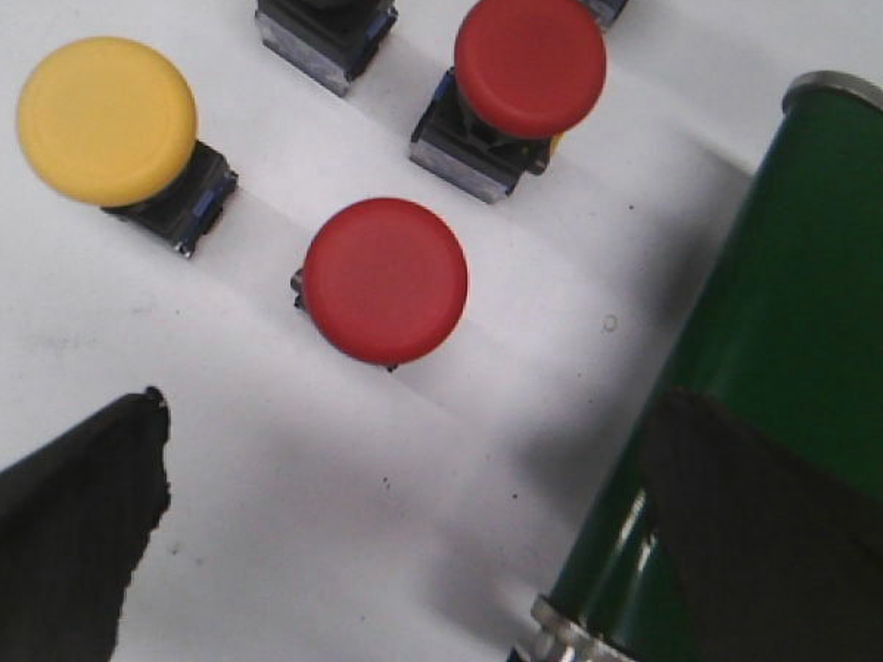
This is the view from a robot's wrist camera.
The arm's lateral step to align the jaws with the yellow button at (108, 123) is 66 mm left.
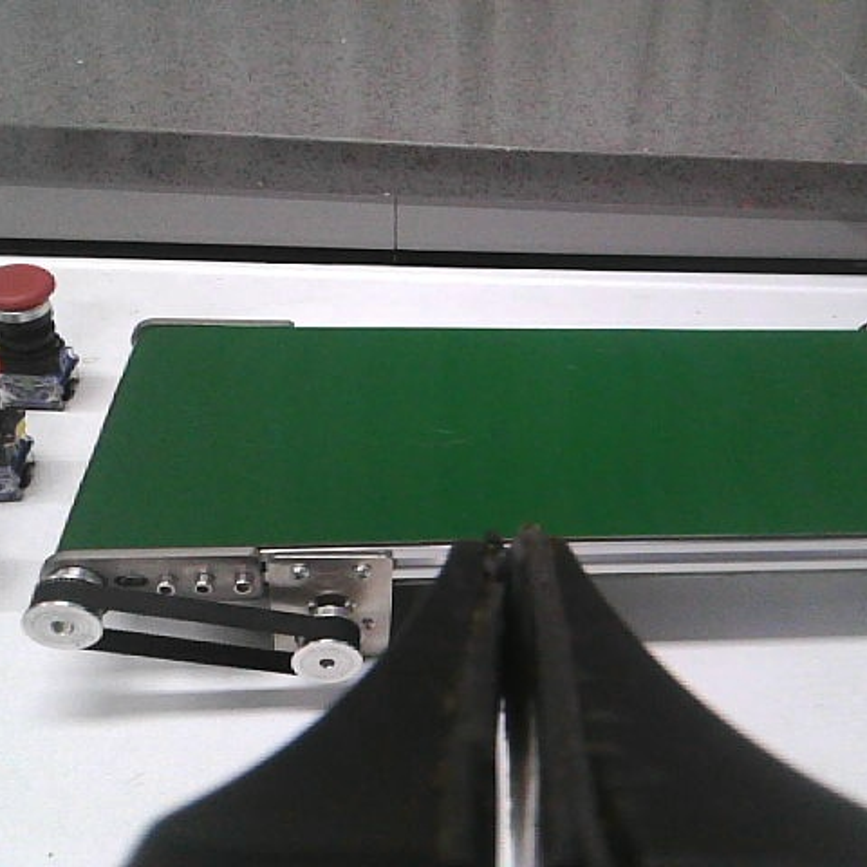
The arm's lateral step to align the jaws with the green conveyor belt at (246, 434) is 114 mm left.
